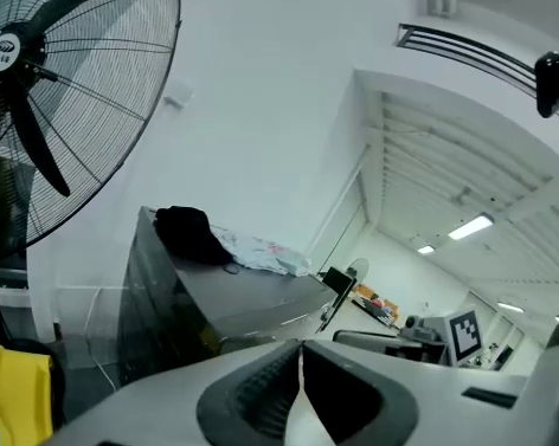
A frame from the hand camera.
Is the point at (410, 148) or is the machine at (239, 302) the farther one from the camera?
The point at (410, 148).
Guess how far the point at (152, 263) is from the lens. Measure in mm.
349 mm.
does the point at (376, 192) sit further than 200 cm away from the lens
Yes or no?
Yes.
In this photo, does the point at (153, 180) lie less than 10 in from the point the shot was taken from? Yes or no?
No.
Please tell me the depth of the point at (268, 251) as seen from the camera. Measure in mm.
626 mm.
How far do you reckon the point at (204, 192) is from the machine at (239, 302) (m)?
0.772 m.
